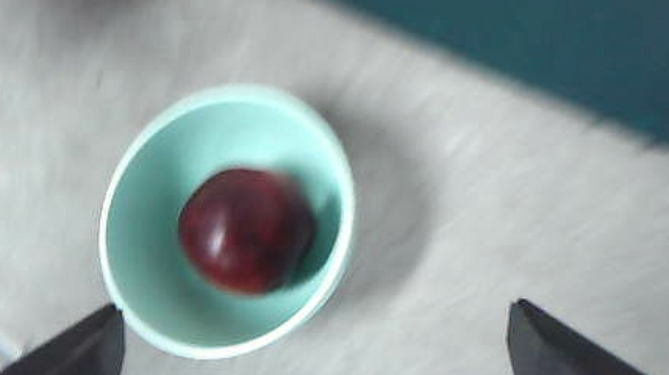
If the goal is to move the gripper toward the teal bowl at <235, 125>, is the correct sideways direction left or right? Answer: left
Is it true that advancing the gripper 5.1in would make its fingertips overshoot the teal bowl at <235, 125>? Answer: no
